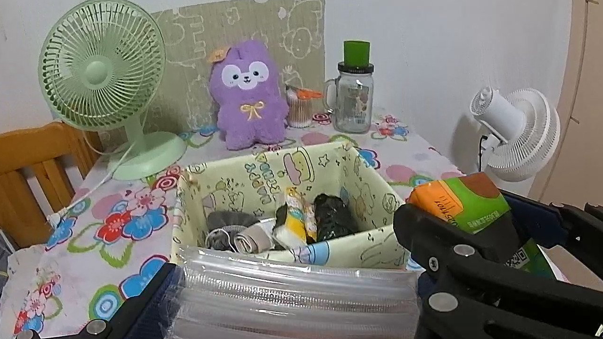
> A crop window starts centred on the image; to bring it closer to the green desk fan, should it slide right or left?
left
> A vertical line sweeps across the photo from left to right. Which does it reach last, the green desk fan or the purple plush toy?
the purple plush toy
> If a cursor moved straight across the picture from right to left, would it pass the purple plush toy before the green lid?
no
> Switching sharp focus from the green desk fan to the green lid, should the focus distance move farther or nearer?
farther
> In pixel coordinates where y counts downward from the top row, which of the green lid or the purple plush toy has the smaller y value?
the green lid
